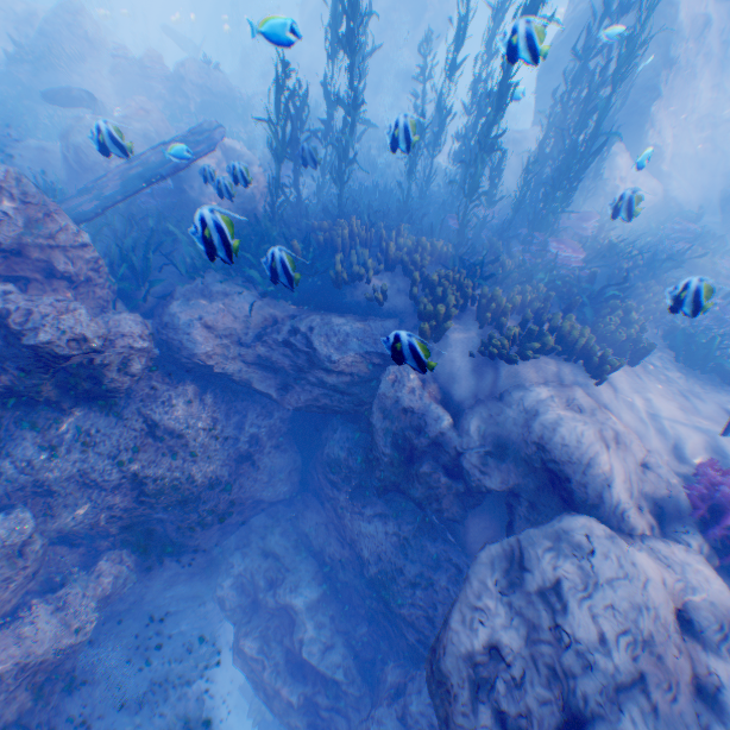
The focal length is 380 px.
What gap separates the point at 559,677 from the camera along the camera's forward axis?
4.05 m

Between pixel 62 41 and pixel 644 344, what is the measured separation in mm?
26154

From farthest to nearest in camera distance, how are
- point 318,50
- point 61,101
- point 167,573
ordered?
point 318,50, point 61,101, point 167,573

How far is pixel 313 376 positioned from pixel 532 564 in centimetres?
466

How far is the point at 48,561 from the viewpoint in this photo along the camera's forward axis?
7007 millimetres

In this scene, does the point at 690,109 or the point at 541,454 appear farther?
the point at 690,109

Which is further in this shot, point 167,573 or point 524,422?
point 167,573

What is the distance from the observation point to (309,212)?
33.2 feet

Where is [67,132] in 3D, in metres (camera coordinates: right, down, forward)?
(-8.62, -6.73, 11.00)

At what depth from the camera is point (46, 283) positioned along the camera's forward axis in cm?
640

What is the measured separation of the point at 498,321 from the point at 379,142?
74.2 ft

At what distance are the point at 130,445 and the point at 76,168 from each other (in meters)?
9.13

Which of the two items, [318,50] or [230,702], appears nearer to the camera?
[230,702]

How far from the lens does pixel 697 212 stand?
1413 cm

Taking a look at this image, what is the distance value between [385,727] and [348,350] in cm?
646

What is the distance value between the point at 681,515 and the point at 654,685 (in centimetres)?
249

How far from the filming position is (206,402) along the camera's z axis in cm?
789

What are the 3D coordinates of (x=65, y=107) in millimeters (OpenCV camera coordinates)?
(-10672, -9192, 13550)

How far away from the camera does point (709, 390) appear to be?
839cm

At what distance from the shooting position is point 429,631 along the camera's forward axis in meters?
6.88

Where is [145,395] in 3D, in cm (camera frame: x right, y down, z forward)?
(-415, 57, 721)

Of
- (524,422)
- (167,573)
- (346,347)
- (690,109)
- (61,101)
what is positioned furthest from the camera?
(690,109)

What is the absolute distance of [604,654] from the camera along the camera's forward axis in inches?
159
